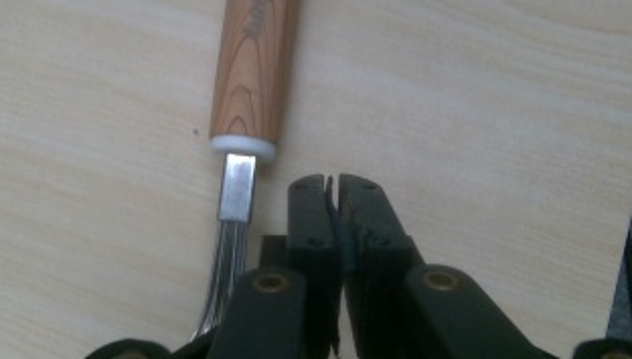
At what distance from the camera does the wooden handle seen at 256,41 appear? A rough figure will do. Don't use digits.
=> fourteen centimetres
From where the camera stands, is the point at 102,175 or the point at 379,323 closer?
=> the point at 379,323
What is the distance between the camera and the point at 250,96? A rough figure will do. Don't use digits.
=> fourteen centimetres
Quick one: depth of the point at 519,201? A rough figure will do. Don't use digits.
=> fifteen centimetres
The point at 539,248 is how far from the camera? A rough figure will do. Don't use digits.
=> fifteen centimetres
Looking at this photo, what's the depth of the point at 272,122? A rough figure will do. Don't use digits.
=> fourteen centimetres
